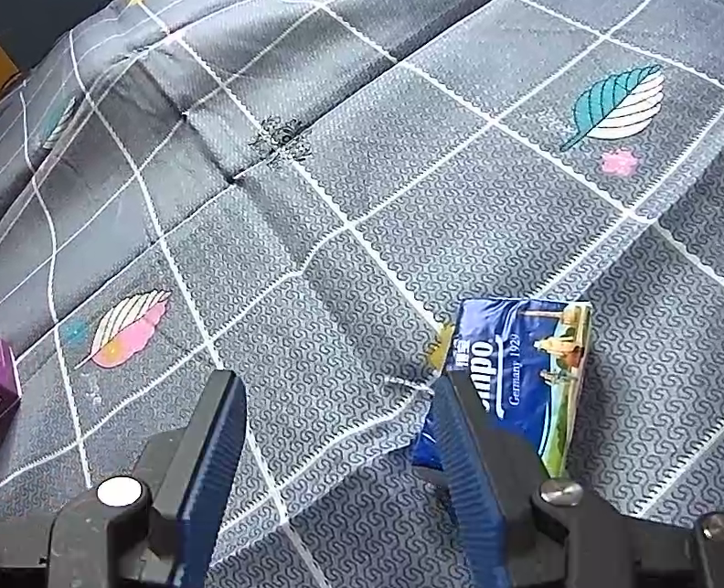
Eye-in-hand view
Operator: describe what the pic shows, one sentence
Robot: Two dark gripper jaws with ridged blue pads are open above a wrinkled grey cloth with white grid lines and leaf prints, with a blue Tempo pack partly behind the right jaw and a bit of something purple at the left edge.
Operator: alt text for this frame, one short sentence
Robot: A robot gripper reaches over a grey patterned cloth with a blue Tempo pack on it.
Operator: The tissue pack @ (524,374) — depth? (Unit: meters)
Robot: Approximately 0.194 m
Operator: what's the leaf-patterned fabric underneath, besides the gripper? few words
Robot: the blue Tempo pack is on it
